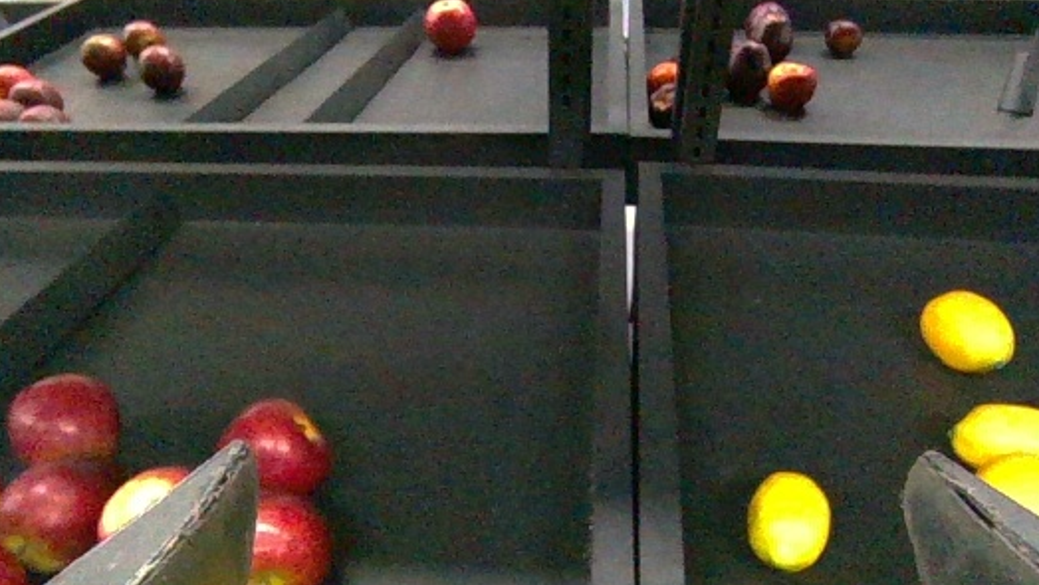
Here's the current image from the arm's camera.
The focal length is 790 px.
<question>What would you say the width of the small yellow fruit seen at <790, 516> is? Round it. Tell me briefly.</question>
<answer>Probably around 5 cm.</answer>
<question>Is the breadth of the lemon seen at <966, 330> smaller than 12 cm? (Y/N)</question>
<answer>Y</answer>
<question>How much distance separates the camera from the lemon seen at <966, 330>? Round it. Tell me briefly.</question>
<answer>70 cm, roughly.</answer>
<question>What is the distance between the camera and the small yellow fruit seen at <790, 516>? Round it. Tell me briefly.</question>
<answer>Its depth is about 54 cm.</answer>
